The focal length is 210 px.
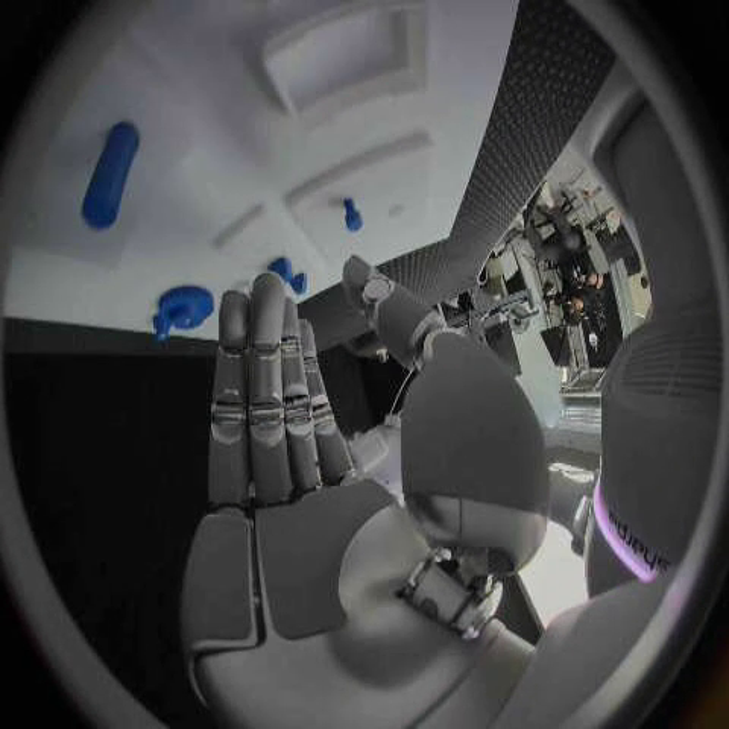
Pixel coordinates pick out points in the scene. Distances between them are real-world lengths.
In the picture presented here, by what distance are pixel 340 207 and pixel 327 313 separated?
0.897ft

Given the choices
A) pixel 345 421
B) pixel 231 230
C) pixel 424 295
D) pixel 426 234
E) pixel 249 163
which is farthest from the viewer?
pixel 345 421

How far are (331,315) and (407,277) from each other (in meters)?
0.171

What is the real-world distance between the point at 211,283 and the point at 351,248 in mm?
155

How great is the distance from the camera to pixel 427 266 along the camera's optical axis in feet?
1.143

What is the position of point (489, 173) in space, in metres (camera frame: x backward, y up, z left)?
(-0.151, 0.157, -0.136)

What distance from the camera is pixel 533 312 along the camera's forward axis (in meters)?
1.075

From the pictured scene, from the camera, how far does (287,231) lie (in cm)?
15.7

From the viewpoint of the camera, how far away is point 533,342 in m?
2.323

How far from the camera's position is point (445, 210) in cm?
19.7

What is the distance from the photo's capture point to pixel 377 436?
27.0 centimetres

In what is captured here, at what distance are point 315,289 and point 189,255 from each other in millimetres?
178

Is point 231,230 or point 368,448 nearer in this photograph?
point 231,230

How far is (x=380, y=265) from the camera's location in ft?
0.956

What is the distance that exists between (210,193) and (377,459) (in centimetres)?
27.5

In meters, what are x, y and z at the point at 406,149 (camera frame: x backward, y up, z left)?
(-0.113, 0.121, -0.034)

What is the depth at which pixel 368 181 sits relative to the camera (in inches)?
5.16

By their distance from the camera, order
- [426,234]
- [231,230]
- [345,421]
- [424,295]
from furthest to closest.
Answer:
[345,421]
[424,295]
[426,234]
[231,230]

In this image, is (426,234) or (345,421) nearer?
(426,234)

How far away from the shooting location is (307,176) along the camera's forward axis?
0.116m

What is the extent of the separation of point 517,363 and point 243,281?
1446mm

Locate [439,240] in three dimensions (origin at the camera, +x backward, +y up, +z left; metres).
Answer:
(-0.268, 0.144, -0.120)

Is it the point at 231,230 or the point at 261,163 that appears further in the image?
the point at 231,230
